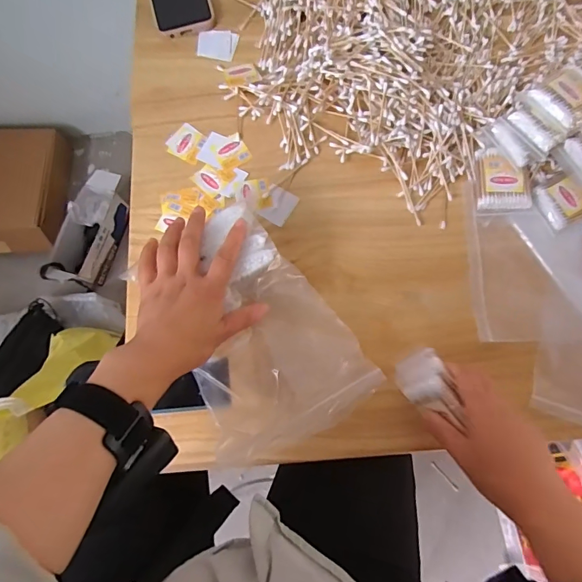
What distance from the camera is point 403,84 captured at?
479 millimetres

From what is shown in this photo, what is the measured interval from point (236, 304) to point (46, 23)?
1.016m

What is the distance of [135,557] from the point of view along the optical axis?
1.464ft

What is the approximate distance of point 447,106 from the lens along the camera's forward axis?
1.585 ft

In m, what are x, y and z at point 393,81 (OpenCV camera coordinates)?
(0.121, -0.246, 0.482)

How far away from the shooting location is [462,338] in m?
0.436

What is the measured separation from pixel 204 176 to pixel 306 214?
136 mm

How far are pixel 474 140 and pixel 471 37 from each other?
0.161m

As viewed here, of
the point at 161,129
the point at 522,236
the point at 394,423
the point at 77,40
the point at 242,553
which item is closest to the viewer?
the point at 242,553

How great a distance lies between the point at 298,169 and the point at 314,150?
0.033m

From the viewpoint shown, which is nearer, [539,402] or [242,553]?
[242,553]

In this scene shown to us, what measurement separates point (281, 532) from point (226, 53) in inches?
22.40

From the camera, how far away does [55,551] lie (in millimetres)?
248

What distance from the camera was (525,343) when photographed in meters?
0.439

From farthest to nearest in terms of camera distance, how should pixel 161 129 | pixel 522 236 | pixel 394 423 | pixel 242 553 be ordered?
pixel 161 129 > pixel 522 236 > pixel 394 423 > pixel 242 553

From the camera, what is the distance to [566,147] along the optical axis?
1.490 feet

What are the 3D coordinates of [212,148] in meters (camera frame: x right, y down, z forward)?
(-0.096, -0.175, 0.508)

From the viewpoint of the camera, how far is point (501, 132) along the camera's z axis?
46.5cm

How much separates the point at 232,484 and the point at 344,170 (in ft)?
2.386

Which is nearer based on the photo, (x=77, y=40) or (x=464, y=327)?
(x=464, y=327)

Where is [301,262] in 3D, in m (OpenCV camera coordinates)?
(0.013, -0.032, 0.469)

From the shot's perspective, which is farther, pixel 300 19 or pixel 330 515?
pixel 300 19

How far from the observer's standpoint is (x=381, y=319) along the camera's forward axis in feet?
1.462
